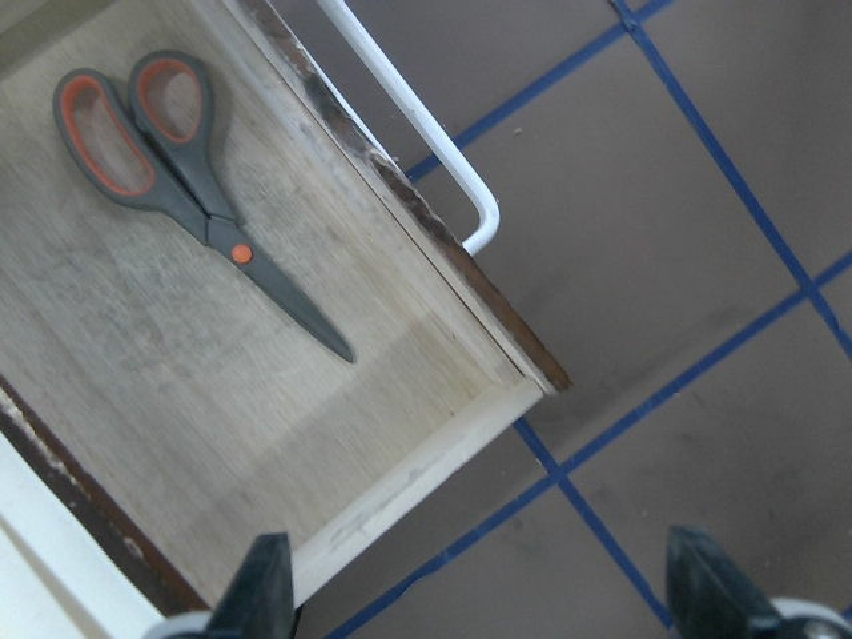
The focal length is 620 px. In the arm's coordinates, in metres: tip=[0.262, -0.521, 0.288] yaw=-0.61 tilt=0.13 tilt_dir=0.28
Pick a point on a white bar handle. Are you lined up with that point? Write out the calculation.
White bar handle: pixel (362, 43)
Where the gripper would land: (427, 429)
Gap right in the picture ≈ -0.030 m
Gap up in the picture ≈ 0.195 m
Picture right, in the arm's axes = (cos(yaw), sin(yaw)) = (cos(-0.61), sin(-0.61)) = (0.820, -0.573)
Picture up, in the arm's axes = (-sin(yaw), cos(yaw)) = (0.573, 0.820)
Move = gap right * picture right + gap up * picture up = -0.030 * (0.820, -0.573) + 0.195 * (0.573, 0.820) = (0.087, 0.177) m
New position = tip + move = (0.262, -0.521) + (0.087, 0.177) = (0.349, -0.344) m
Length of the move = sqrt(0.087^2 + 0.177^2) = 0.197 m
Lined up (within 0.02 m)? 0.197 >= 0.02, so no
